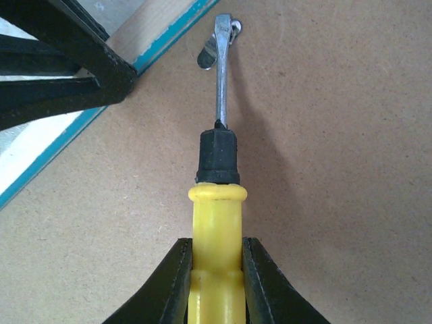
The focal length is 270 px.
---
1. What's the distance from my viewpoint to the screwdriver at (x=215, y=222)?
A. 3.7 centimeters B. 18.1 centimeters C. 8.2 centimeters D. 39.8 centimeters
C
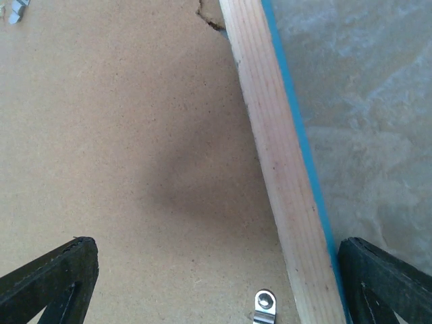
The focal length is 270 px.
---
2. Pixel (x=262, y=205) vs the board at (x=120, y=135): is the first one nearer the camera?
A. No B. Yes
B
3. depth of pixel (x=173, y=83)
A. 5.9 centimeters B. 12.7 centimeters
B
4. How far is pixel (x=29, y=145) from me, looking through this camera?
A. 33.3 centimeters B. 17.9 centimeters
B
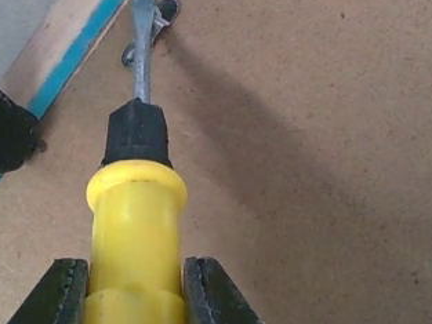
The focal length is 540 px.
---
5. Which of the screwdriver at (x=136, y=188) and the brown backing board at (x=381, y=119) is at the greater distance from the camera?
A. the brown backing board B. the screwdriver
A
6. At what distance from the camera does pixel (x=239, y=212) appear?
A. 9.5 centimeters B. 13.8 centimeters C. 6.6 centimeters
B
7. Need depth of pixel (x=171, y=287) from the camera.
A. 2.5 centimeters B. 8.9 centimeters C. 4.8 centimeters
B
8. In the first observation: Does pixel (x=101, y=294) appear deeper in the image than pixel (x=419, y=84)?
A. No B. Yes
B
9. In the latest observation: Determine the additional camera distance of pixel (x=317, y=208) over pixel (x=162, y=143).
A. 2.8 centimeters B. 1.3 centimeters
A
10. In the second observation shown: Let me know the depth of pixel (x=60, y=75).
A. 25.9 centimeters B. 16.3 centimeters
B
